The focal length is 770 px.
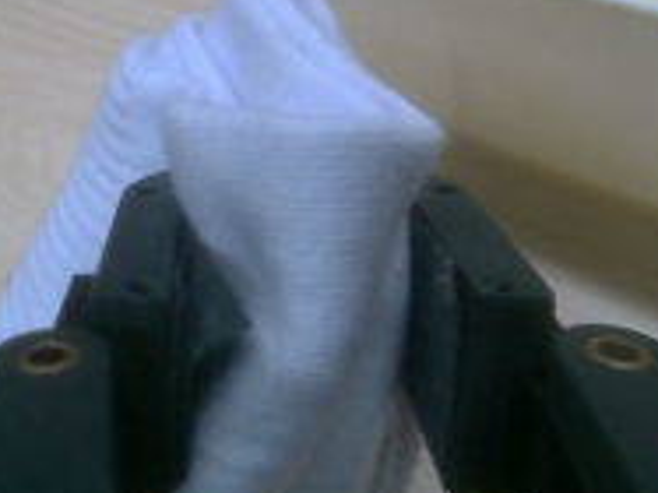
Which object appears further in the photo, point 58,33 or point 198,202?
point 58,33

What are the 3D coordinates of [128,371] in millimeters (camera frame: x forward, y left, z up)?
(72, 19, -12)

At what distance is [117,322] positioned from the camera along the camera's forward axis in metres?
0.07

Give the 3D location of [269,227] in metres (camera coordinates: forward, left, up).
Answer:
(0.081, 0.007, 0.002)

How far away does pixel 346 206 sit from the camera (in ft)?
0.26

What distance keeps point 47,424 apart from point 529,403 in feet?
0.15

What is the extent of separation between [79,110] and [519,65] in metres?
0.14

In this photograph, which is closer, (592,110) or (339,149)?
(339,149)

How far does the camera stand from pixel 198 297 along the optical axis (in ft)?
0.28

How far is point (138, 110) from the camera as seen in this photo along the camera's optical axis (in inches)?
3.63

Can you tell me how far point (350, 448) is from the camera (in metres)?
0.09

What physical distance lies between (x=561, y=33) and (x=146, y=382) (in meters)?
0.13

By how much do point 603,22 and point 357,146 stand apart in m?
0.11

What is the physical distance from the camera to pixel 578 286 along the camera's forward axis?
8.01 inches

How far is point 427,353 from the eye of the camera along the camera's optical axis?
0.285 ft

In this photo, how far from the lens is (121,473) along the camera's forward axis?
7.5 centimetres

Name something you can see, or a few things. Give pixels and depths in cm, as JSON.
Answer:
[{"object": "folded white cloth", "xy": [272, 216], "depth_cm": 8.0}]

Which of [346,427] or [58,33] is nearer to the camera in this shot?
[346,427]
